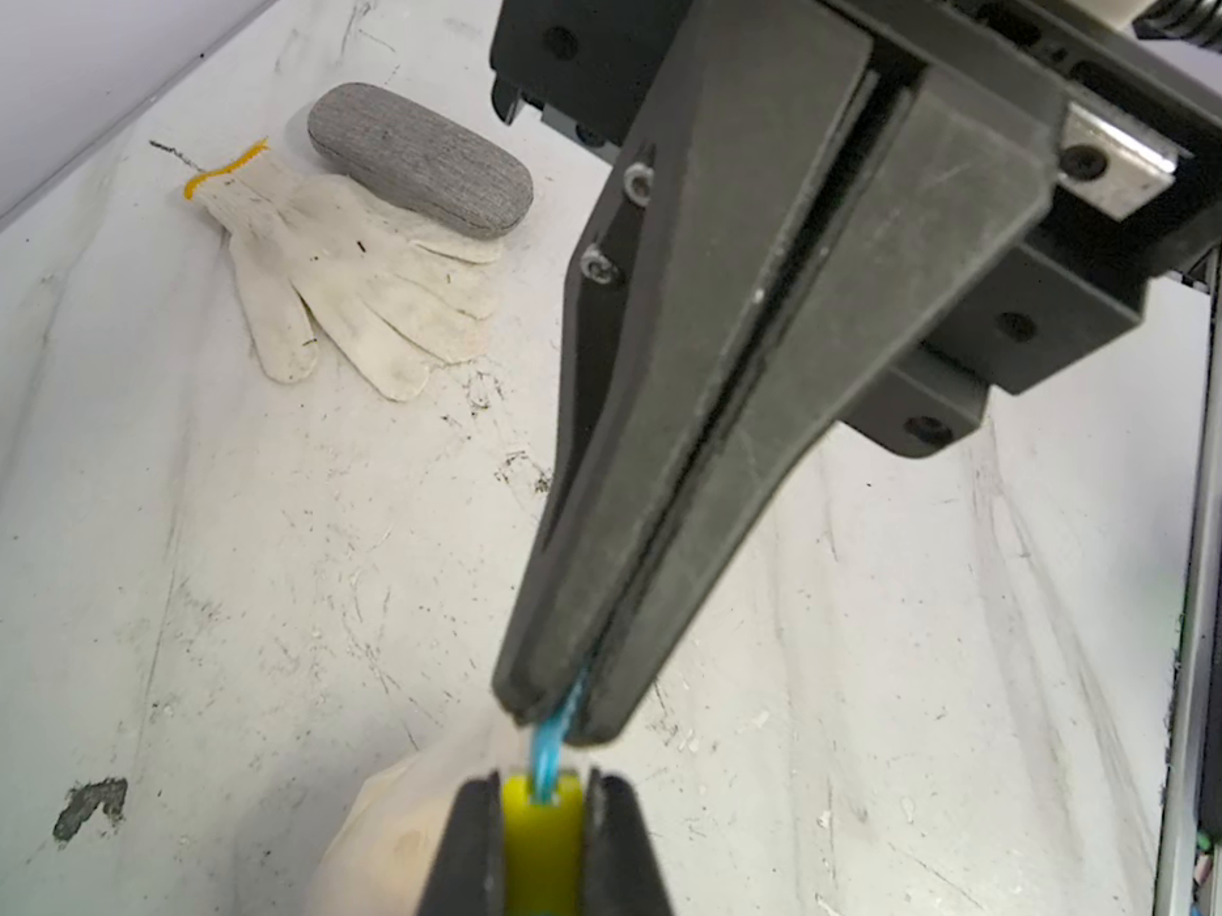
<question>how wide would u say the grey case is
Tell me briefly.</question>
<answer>roughly 6.4 cm</answer>
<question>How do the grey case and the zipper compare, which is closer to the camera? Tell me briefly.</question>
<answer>The zipper is closer to the camera.</answer>
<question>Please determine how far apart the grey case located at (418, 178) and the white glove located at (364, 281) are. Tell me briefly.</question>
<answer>Best guess: 7.2 cm.</answer>
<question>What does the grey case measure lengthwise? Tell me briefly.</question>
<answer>It's 16.3 cm long.</answer>
